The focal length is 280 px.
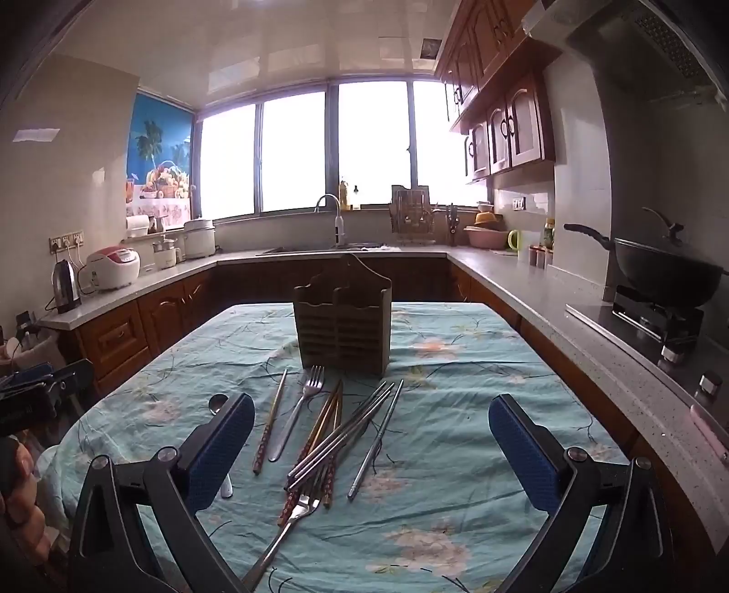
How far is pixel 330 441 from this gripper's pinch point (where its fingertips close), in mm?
199

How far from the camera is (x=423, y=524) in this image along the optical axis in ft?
0.624

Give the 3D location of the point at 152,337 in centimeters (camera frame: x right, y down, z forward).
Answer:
(-111.6, 12.9, 112.3)

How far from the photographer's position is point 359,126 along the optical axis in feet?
6.922

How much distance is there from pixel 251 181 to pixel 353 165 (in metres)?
0.951

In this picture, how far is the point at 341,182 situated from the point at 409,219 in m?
0.689

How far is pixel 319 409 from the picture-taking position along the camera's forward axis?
35.0cm

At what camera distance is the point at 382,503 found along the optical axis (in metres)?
0.213

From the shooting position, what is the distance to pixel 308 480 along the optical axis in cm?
23.7

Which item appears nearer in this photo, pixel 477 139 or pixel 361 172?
pixel 477 139

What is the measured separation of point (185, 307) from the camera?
55.67 inches

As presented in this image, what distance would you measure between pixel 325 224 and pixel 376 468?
7.178ft

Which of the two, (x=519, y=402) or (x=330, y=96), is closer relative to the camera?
(x=519, y=402)

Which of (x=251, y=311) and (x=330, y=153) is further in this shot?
(x=330, y=153)

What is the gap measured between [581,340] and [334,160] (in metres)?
2.376

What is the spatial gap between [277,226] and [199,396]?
6.866 ft

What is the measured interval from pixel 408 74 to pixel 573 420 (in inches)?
106.70

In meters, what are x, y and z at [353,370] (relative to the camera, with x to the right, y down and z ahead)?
(-0.025, 0.092, 0.436)

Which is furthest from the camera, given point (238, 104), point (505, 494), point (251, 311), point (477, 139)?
point (238, 104)

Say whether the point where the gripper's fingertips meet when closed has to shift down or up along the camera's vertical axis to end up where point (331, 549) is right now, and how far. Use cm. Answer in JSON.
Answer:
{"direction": "down", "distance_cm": 15.9}

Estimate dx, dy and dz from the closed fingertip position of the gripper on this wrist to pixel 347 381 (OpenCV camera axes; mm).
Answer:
(-34, 68, 289)

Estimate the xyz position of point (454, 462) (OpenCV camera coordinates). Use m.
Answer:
(0.089, 0.156, 0.253)

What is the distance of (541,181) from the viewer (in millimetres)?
1193

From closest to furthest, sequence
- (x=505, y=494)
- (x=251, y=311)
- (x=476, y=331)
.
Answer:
(x=505, y=494)
(x=476, y=331)
(x=251, y=311)

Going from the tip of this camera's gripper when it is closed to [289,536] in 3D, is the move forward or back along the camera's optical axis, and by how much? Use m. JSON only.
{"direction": "forward", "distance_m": 0.049}

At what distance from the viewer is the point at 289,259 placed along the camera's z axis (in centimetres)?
170.8

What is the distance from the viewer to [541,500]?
0.209ft
